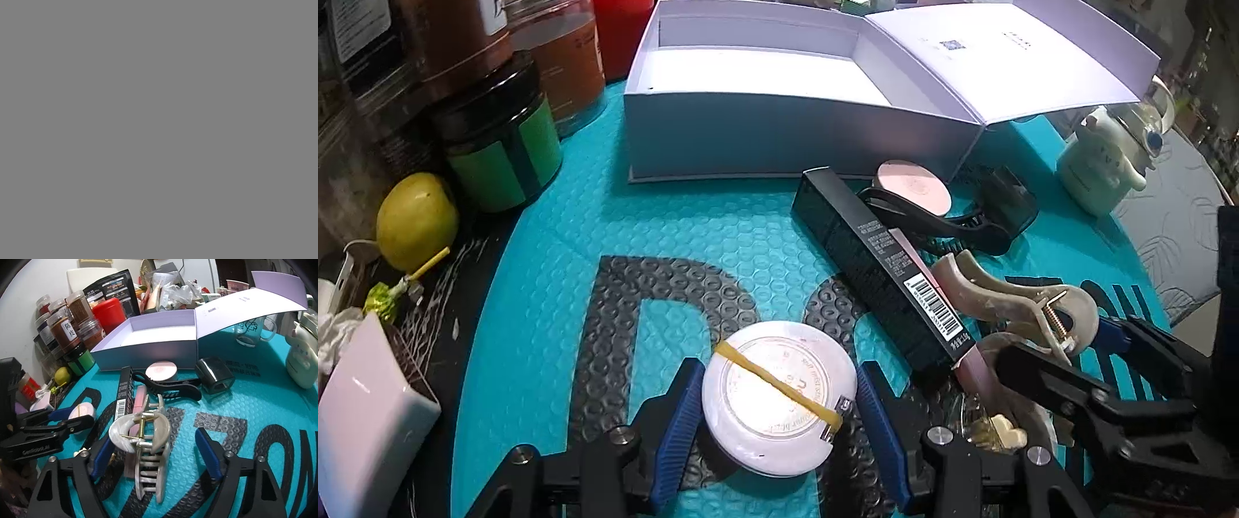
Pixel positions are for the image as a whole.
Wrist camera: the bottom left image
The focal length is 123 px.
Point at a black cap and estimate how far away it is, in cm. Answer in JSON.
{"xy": [216, 376], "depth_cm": 14.0}
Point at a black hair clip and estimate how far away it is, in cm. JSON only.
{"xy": [171, 386], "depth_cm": 15.9}
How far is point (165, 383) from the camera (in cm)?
16.8
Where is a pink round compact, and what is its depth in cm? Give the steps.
Location: (161, 371)
Opposite edges: (145, 371), (177, 371)
Size in pixels = 177 - 145 = 32 px
Physical size ≈ 5.1 cm
Distance = focal length * physical size / size in pixels = 123 * 5.1 / 32 = 19.6 cm
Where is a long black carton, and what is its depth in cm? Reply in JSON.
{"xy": [126, 394], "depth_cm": 16.5}
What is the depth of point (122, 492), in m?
0.104
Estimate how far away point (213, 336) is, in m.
0.269
